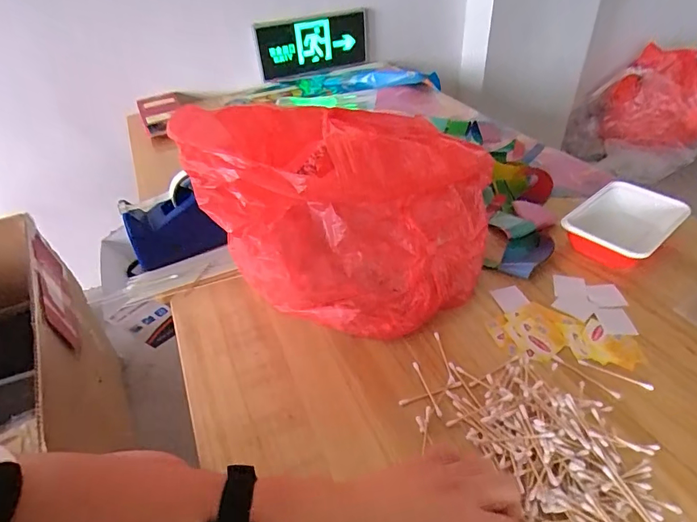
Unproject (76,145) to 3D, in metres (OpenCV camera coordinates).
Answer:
(-0.711, -0.303, 1.099)

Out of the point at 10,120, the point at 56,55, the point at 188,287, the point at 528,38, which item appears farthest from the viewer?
the point at 528,38

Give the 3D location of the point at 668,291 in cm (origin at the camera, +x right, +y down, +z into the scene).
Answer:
(39.2, 3.7, 51.4)

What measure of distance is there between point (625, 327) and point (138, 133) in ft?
3.595

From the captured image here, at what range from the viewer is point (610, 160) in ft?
5.291

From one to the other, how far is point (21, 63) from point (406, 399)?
108.1 cm

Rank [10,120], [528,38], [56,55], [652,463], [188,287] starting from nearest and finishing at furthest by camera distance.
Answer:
[652,463], [188,287], [56,55], [10,120], [528,38]

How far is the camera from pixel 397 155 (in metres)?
0.402

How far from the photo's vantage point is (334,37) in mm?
1189

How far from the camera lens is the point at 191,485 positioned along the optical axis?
0.309 m

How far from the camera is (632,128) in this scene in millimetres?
1516

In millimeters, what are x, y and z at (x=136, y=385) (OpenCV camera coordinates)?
(-576, 338, 1139)

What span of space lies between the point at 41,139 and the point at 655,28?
1.987m

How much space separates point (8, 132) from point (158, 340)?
78.8 cm

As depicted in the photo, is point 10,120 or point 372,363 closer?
point 372,363

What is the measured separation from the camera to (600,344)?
47.5 centimetres

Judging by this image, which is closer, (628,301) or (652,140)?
(628,301)

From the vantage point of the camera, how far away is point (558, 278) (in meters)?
0.561

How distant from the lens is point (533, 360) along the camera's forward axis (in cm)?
46.9

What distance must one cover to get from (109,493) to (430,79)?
1025 millimetres

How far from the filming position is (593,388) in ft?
1.426

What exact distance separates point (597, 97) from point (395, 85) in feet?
3.107

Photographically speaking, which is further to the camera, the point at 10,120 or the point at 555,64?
the point at 555,64
